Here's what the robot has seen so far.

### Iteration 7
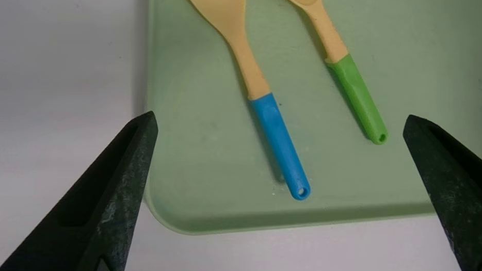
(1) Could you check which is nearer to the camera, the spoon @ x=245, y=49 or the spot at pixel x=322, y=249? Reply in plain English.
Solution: Looking at the spoon @ x=245, y=49 and the spot at pixel x=322, y=249, the camera sits closer to the spoon @ x=245, y=49.

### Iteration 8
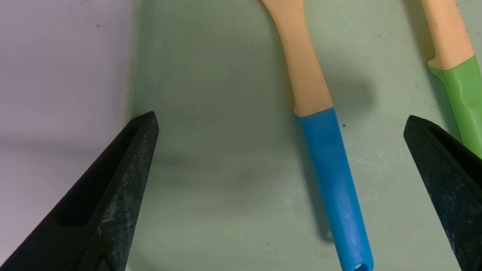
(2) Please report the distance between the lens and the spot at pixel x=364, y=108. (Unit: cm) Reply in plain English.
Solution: The estimated depth of the spot at pixel x=364, y=108 from the camera is 14.2 cm.

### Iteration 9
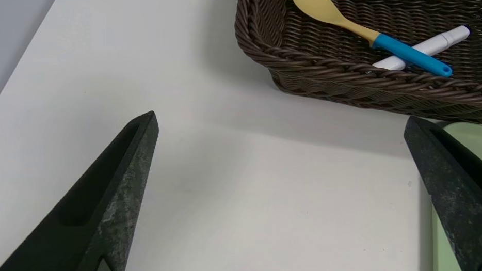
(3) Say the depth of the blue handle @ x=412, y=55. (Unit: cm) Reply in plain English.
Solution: The blue handle @ x=412, y=55 sits 30.9 cm from the camera.

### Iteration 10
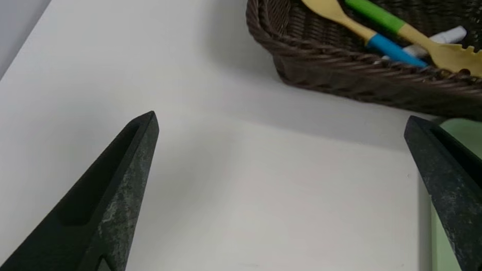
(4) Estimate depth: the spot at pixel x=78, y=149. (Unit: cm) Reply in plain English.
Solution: Looking through the camera, the spot at pixel x=78, y=149 is about 30.9 cm away.

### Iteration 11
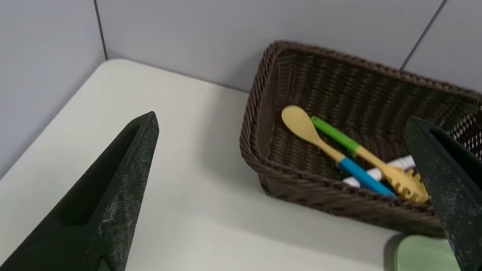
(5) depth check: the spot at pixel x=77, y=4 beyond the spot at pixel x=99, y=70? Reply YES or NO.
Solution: NO
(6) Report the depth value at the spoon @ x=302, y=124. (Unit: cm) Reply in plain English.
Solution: From where the picture was taken, the spoon @ x=302, y=124 is about 43.3 cm away.
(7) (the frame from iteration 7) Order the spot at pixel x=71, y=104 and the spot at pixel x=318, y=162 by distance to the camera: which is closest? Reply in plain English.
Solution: In the depth comparison of the spot at pixel x=71, y=104 and the spot at pixel x=318, y=162, the closer one is the spot at pixel x=71, y=104.
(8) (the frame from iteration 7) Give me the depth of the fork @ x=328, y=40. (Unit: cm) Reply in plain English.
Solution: Seen from the camera, the fork @ x=328, y=40 lies at a depth of 21.6 cm.
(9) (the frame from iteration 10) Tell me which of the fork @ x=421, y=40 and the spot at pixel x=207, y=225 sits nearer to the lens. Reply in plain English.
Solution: Looking at the fork @ x=421, y=40 and the spot at pixel x=207, y=225, what sits nearer the lens is the spot at pixel x=207, y=225.
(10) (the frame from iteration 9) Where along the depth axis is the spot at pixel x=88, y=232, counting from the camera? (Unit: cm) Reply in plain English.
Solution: The camera sees the spot at pixel x=88, y=232 at a depth of 7.3 cm.
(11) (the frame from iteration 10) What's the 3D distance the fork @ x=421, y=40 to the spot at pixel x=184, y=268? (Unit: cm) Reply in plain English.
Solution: The estimated distance from the spot at pixel x=184, y=268 to the fork @ x=421, y=40 is 31.9 cm.
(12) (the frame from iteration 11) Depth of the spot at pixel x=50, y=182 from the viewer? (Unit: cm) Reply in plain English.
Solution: The distance between the camera and the spot at pixel x=50, y=182 comes out to 36.5 cm.
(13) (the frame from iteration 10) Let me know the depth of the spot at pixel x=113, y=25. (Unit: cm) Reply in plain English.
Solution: The photo places the spot at pixel x=113, y=25 at a depth of 37.1 cm.
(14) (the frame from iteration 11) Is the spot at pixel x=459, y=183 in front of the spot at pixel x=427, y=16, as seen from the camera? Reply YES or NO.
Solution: YES
